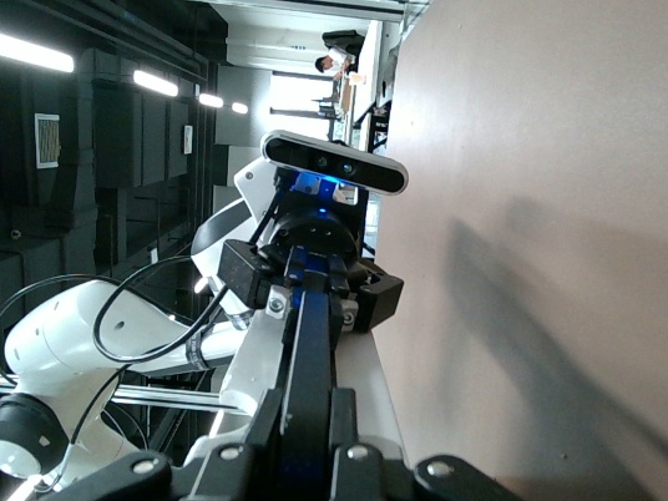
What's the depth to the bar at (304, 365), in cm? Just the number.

16.6

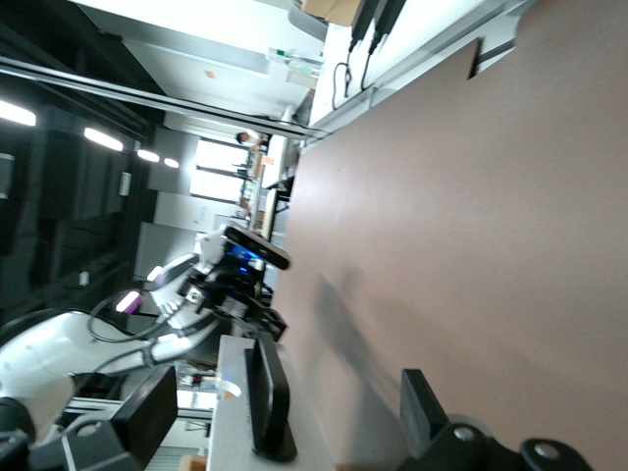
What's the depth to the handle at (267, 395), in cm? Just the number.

23.5

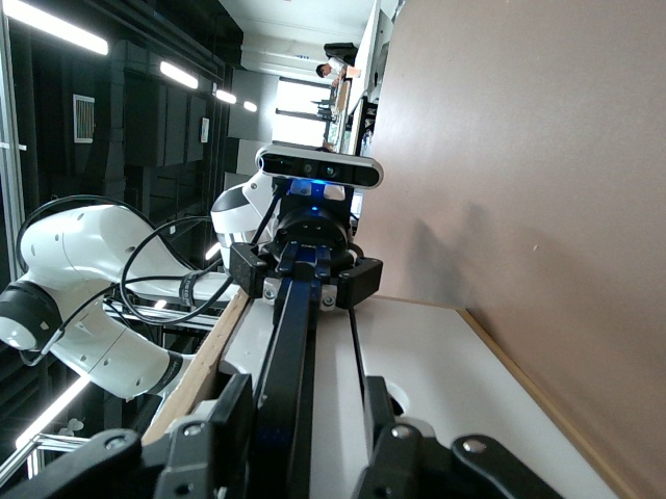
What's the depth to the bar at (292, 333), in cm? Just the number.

18.5

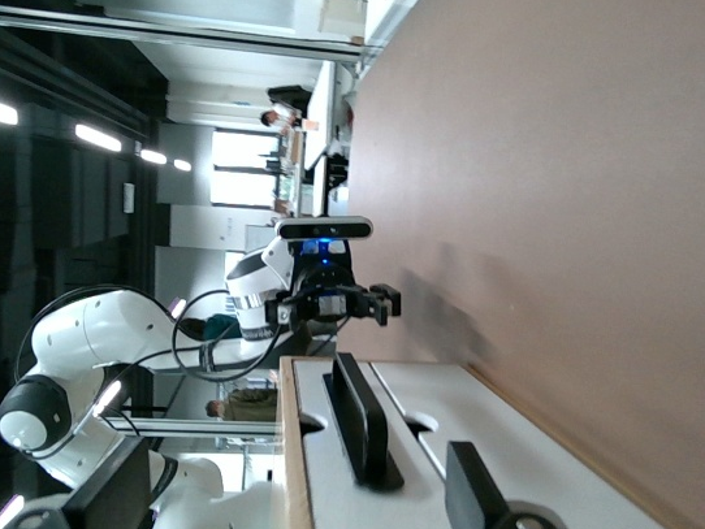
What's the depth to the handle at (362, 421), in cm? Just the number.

30.0

